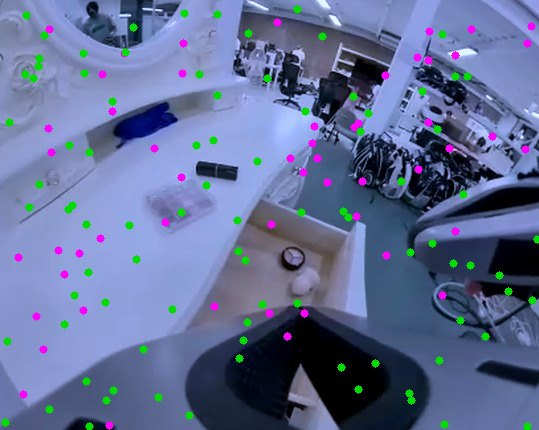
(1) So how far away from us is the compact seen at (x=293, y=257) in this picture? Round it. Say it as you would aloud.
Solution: forty-one centimetres
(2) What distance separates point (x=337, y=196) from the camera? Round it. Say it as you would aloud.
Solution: one hundred seventy-five centimetres
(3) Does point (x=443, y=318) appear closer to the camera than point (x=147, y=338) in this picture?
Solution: no
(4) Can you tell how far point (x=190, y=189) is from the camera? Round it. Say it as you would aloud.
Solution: thirty-one centimetres
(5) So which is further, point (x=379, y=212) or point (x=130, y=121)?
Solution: point (x=379, y=212)
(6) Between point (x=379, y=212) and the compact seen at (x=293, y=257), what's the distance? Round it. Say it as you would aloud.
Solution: one hundred sixty centimetres
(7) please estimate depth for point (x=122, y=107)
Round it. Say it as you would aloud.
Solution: thirty-two centimetres
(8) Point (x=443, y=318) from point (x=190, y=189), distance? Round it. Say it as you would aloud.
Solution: one hundred sixty-five centimetres
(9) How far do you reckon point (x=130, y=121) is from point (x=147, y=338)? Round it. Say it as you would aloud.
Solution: forty-seven centimetres
